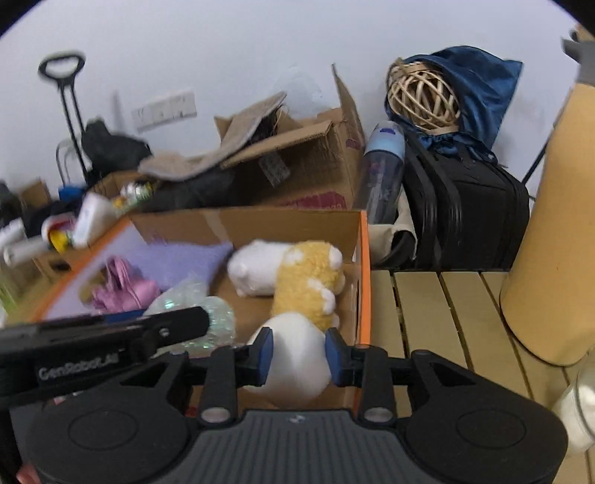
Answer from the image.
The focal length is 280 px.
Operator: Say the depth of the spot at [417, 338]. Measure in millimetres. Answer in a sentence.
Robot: The camera is separated from the spot at [417, 338] by 232 mm.
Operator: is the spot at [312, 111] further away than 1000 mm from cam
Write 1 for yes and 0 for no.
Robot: 0
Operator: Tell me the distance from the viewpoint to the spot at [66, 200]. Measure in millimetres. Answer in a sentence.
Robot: Looking through the camera, the spot at [66, 200] is about 770 mm away.
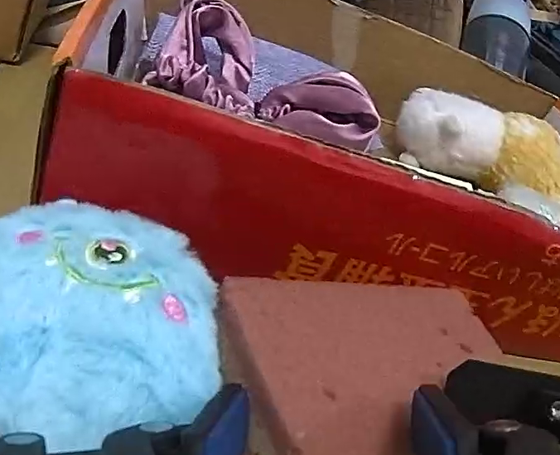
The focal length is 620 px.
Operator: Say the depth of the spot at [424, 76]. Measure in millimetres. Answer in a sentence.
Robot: The camera is separated from the spot at [424, 76] by 411 mm.
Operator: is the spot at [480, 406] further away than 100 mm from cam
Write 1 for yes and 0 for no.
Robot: 1
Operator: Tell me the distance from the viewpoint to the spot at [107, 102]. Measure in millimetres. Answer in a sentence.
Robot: Looking through the camera, the spot at [107, 102] is about 167 mm away.
